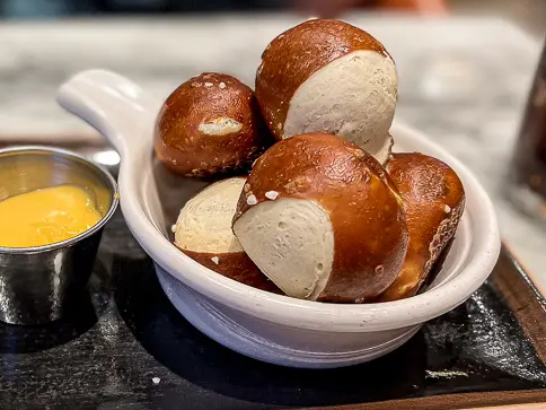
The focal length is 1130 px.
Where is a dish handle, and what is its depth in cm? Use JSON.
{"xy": [112, 107], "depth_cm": 43.3}
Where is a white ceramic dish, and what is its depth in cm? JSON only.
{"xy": [248, 304], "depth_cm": 34.2}
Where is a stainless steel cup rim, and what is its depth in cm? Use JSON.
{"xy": [25, 149], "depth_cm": 43.0}
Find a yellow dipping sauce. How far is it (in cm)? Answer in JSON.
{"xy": [35, 218], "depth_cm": 40.7}
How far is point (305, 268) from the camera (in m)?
0.345
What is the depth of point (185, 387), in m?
0.364
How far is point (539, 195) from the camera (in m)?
0.489
